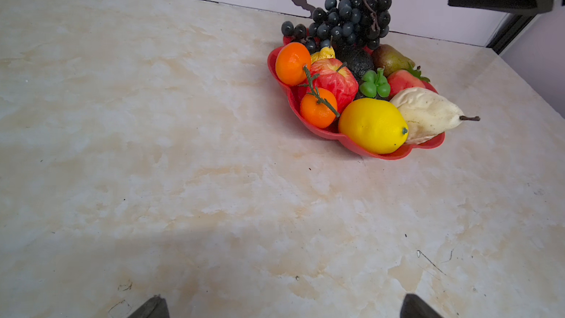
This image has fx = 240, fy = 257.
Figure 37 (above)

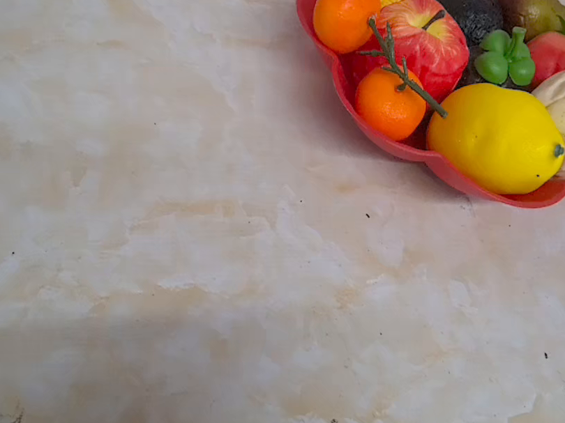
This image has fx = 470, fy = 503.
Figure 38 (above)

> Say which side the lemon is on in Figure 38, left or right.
right
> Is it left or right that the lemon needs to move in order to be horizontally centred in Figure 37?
left
